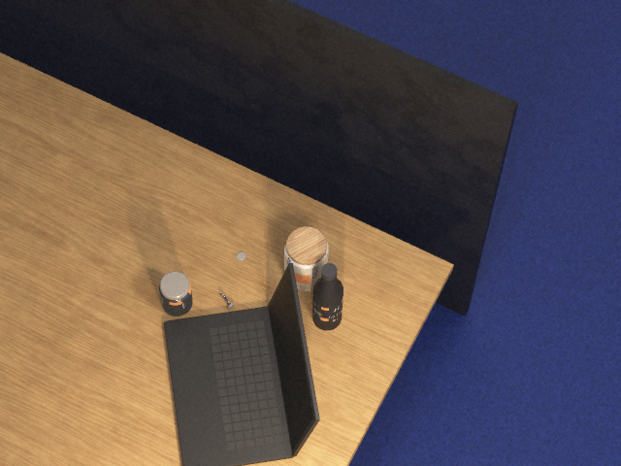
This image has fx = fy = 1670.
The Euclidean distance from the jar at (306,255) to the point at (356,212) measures 60 cm.
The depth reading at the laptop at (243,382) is 334 cm.
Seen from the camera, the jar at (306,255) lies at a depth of 332 cm.
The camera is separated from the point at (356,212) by 390 cm.
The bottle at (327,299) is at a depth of 327 cm.
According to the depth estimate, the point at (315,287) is 328 cm from the camera.
